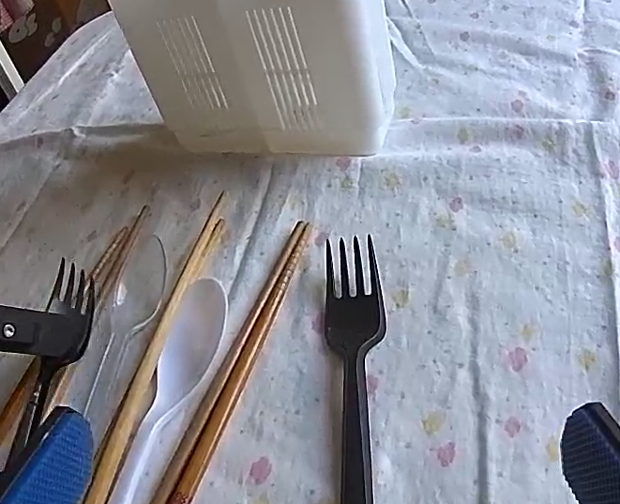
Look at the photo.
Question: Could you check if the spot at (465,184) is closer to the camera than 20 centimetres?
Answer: no

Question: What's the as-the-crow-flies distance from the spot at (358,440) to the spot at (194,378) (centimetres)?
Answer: Close to 8.0 centimetres.

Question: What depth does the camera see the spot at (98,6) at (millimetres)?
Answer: 1569 millimetres, roughly.

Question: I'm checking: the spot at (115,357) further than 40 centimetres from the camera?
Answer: no

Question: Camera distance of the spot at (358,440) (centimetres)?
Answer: Looks like 20.8 centimetres.

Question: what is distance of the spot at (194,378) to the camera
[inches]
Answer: The camera is 9.7 inches from the spot at (194,378).

